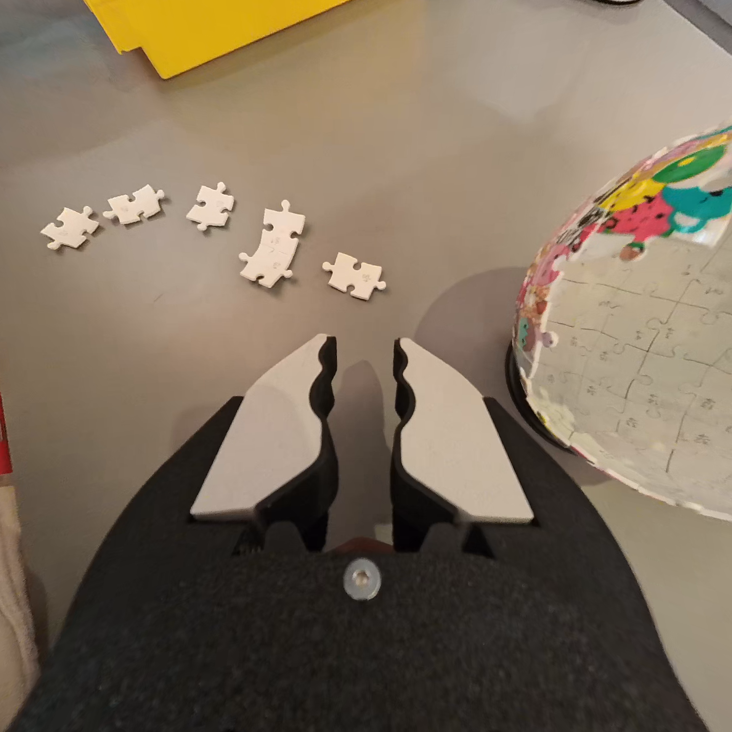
Distance from camera: which is greater, the surface at (378,15) or the puzzle ball near (633,317)? Reply in plain English.
The surface at (378,15) lies farther out.

Distance from camera: which is greater, the surface at (359,492) or the surface at (147,271)? Reply in plain English.
The surface at (147,271) lies farther out.

Distance from camera: which is greater, the surface at (626,604) or the surface at (254,354)? Reply in plain English.
The surface at (254,354) lies farther out.

How far does the camera sit from the surface at (574,143)? Reply in plain English.
Its depth is about 22.5 centimeters.

Could you estimate how far the surface at (416,254) is from the camera? Reply in plain English.
Its depth is about 20.4 centimeters.

Find the distance between the puzzle ball near (633,317) and the surface at (147,271). Reply in plain English.
Looks like 25.6 centimeters.

